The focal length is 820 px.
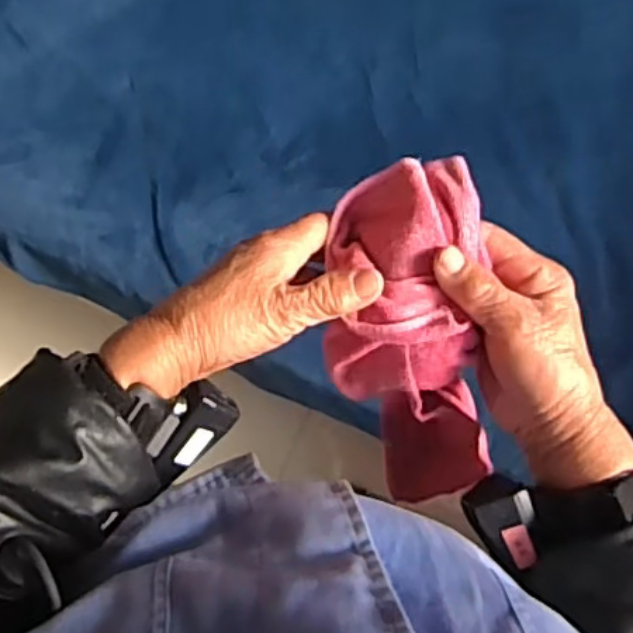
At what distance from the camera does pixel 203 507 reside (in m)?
0.416

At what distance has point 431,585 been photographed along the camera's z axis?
1.226 ft

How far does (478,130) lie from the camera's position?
3.179 feet

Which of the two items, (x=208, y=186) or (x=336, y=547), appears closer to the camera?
(x=336, y=547)

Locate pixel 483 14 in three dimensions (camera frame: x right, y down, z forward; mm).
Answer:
(189, -348, 986)

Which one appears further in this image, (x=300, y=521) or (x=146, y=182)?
(x=146, y=182)

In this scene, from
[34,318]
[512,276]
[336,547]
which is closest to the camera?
[336,547]

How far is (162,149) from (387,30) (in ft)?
0.959

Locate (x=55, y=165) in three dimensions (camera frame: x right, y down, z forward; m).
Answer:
(-0.296, -0.172, 0.913)

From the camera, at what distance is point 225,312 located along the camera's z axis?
16.39 inches

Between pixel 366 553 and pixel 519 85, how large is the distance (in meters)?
0.744

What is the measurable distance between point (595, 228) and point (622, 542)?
24.61 inches

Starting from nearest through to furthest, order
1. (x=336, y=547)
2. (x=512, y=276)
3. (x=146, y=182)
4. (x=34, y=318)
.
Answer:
(x=336, y=547) < (x=512, y=276) < (x=146, y=182) < (x=34, y=318)

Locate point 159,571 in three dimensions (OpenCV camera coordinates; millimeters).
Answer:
(-70, 113, 357)

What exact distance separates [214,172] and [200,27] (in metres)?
0.169

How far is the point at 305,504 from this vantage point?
39.5cm

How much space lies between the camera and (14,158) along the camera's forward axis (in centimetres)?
90.6

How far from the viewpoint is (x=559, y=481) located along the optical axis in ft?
1.455

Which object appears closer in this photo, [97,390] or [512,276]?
[97,390]

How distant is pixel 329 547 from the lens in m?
0.373

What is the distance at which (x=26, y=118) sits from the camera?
0.901 meters

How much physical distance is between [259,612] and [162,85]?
73.3 cm

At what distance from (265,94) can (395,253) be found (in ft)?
1.805
